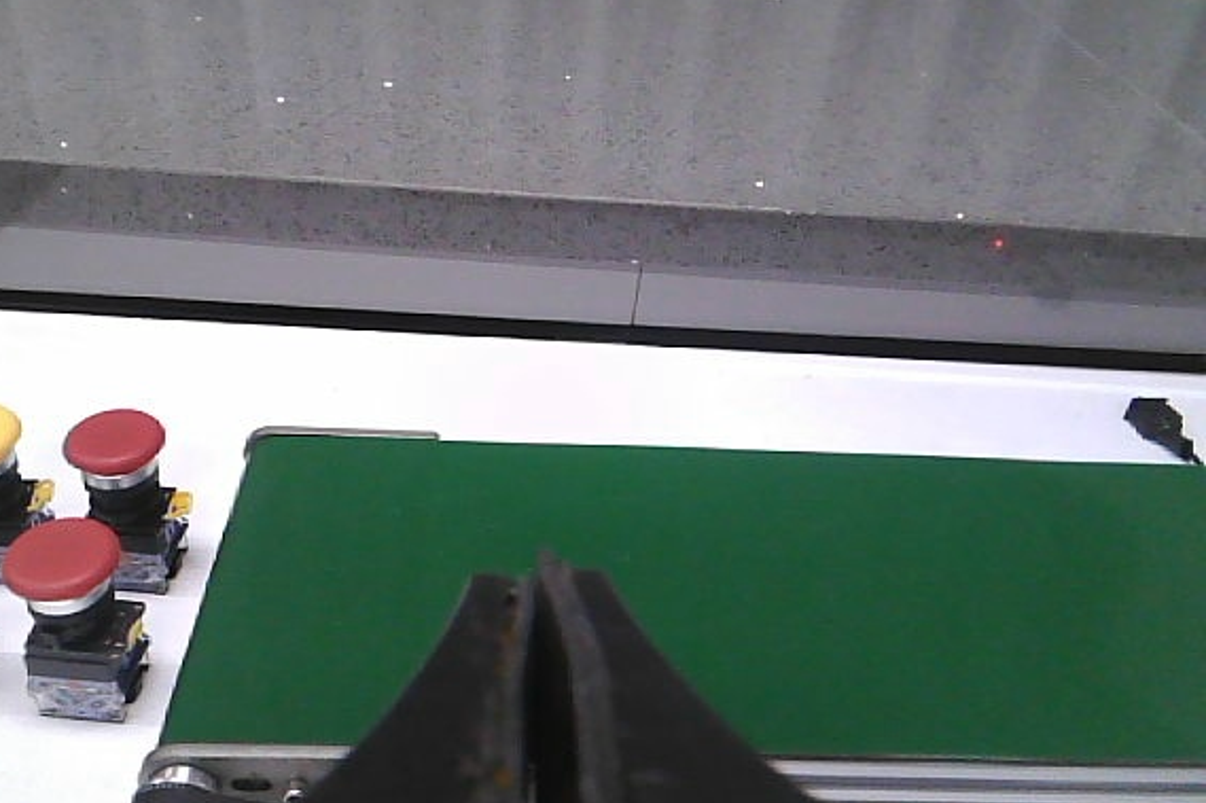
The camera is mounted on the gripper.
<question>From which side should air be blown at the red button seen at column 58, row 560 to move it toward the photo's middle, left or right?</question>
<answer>Left.</answer>
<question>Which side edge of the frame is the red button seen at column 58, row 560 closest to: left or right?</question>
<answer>Left.</answer>
